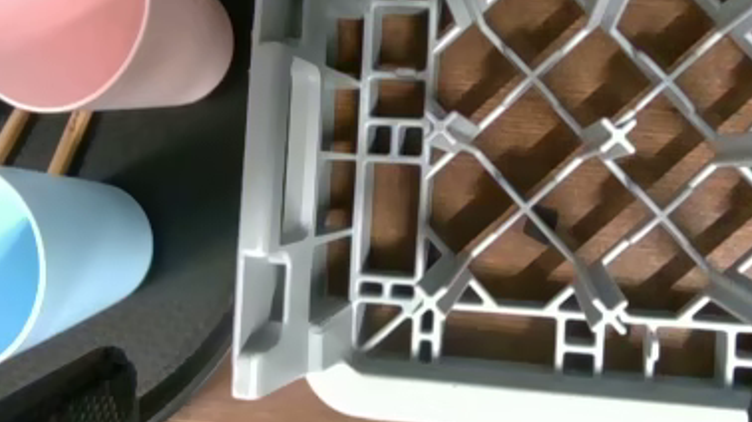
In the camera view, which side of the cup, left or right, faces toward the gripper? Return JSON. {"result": "right"}
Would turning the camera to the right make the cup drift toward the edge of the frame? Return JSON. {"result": "yes"}
